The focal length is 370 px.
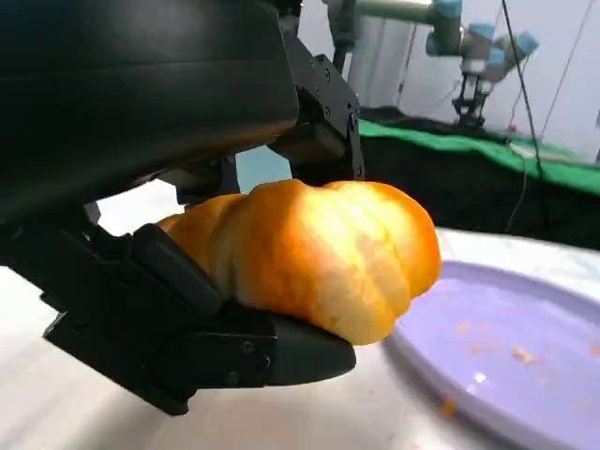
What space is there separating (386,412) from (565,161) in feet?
2.830

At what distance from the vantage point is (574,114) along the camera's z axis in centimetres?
200.5

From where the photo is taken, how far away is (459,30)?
111.6 centimetres

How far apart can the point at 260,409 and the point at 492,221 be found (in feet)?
2.577

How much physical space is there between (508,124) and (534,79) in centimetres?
27.8

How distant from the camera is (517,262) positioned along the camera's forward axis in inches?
17.79

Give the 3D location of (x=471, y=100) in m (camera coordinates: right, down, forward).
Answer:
(0.567, -0.431, 1.252)

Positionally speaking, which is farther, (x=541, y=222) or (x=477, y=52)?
(x=477, y=52)

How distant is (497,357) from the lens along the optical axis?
9.34 inches

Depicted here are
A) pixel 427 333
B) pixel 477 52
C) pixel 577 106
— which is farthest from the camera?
pixel 577 106

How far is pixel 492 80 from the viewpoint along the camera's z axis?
1214mm

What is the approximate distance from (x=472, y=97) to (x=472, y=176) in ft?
1.946

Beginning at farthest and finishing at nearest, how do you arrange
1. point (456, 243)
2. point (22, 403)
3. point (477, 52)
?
point (477, 52)
point (456, 243)
point (22, 403)

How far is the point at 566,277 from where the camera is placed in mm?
430

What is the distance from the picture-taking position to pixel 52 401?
0.158 m

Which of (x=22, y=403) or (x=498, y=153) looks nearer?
(x=22, y=403)

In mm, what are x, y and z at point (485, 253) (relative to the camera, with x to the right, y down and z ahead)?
(228, 35, 466)

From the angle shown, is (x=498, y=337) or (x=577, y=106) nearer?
(x=498, y=337)

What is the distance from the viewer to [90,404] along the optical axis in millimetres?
160

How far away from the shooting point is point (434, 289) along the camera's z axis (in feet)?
0.990

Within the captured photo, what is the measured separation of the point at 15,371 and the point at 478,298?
30.7cm

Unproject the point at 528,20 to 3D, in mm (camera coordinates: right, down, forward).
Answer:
(1175, -1091, 1920)

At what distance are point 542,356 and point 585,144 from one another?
7.631 ft
